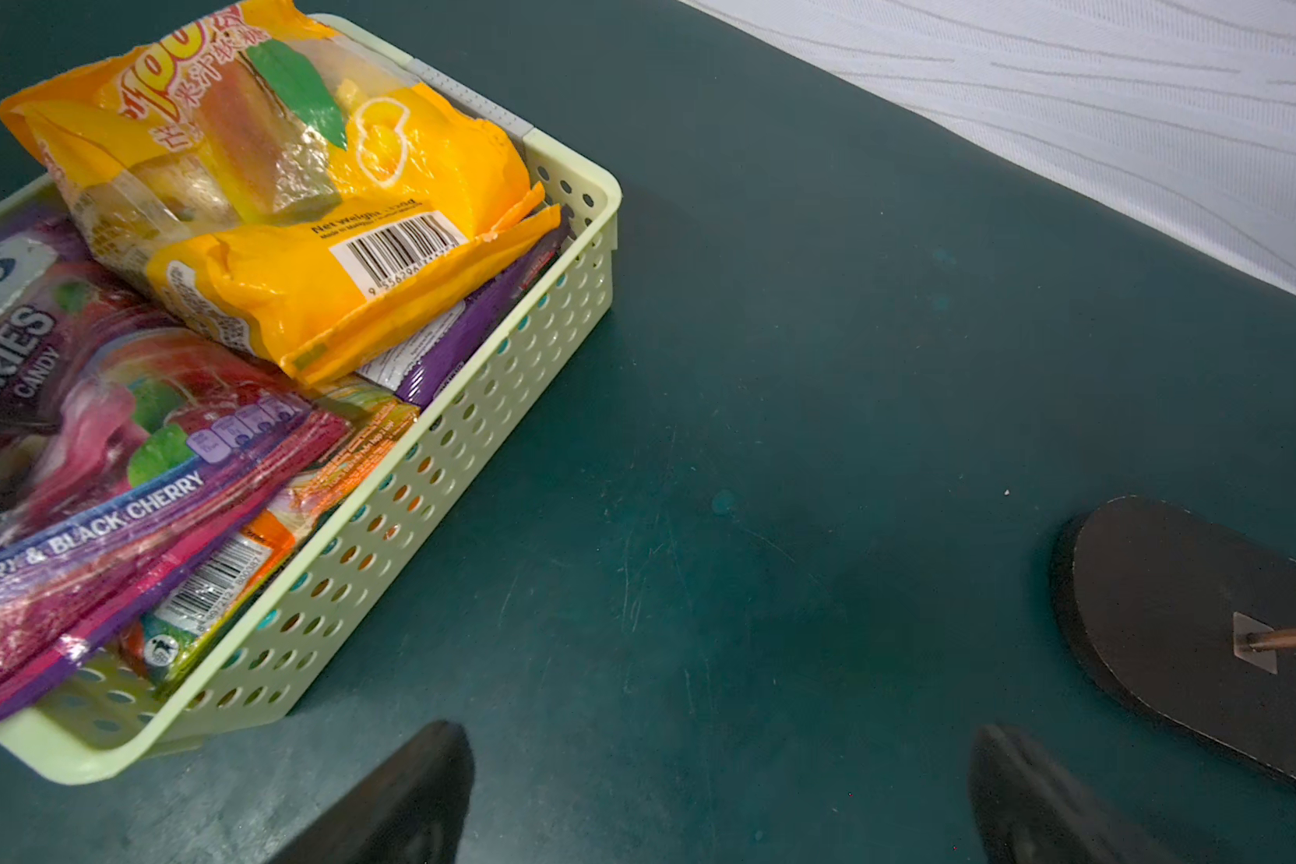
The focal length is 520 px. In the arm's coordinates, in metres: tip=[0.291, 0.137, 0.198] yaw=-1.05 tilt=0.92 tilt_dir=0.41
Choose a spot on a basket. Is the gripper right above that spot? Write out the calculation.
Basket: at (433, 485)
Where the gripper would land: (660, 737)
Offset right in the picture ≈ -0.117 m
Offset up in the picture ≈ 0.102 m
Picture right, in the arm's axes = (cos(yaw), sin(yaw)) = (cos(-1.05), sin(-1.05)) = (0.498, -0.867)
Picture up, in the arm's axes = (-sin(yaw), cos(yaw)) = (0.867, 0.498)
Move = offset right · picture right + offset up · picture up = -0.117 · (0.498, -0.867) + 0.102 · (0.867, 0.498) = (0.030, 0.152) m
Goal = tip + move = (0.291, 0.137) + (0.030, 0.152) = (0.321, 0.289) m
Distance to move = √(0.030² + 0.152²) = 0.155 m
Lined up (within 0.02 m)? 0.155 ≥ 0.02, so no
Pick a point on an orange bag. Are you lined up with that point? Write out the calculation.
Orange bag: at (400, 162)
Where the gripper would land: (660, 737)
Offset right in the picture ≈ -0.124 m
Offset up in the picture ≈ 0.202 m
Picture right, in the arm's axes = (cos(yaw), sin(yaw)) = (cos(-1.05), sin(-1.05)) = (0.498, -0.867)
Picture up, in the arm's axes = (-sin(yaw), cos(yaw)) = (0.867, 0.498)
Move = offset right · picture right + offset up · picture up = -0.124 · (0.498, -0.867) + 0.202 · (0.867, 0.498) = (0.113, 0.208) m
Goal = tip + move = (0.291, 0.137) + (0.113, 0.208) = (0.404, 0.345) m
Distance to move = √(0.113² + 0.208²) = 0.237 m
Lined up (within 0.02 m)? 0.237 ≥ 0.02, so no
